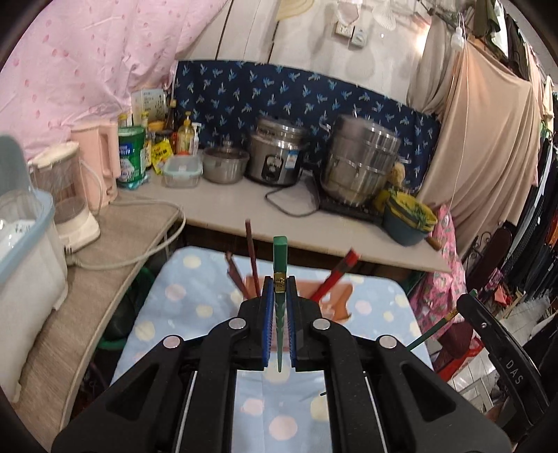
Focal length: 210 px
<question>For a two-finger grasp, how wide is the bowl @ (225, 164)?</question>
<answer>16.8 cm</answer>
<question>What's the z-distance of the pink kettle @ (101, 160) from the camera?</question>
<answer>40.6 cm</answer>
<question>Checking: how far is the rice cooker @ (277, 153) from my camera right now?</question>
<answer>77.5 cm</answer>
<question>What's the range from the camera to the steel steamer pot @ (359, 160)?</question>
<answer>68.9 cm</answer>
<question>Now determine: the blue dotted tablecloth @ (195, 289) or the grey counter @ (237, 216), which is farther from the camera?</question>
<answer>the grey counter</answer>
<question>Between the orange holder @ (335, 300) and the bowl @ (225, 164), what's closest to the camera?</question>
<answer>the orange holder</answer>
